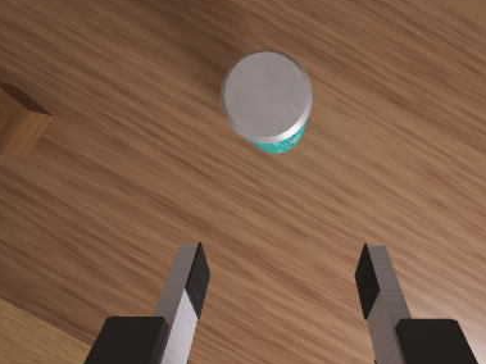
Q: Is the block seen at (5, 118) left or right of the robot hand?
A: Pretty sure it's left.
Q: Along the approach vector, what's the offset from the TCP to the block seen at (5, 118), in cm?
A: Around 19.7 centimetres to go.
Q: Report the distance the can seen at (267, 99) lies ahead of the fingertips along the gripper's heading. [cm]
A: I'd say 11.5 centimetres.
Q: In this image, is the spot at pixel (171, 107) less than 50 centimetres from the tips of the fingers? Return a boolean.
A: True
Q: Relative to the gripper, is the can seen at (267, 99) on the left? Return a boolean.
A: True
